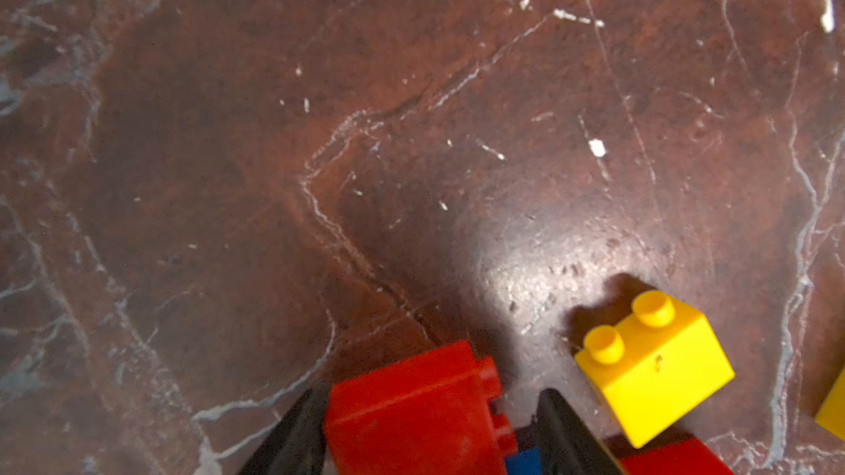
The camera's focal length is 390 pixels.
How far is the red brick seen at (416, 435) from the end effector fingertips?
around 5 millimetres
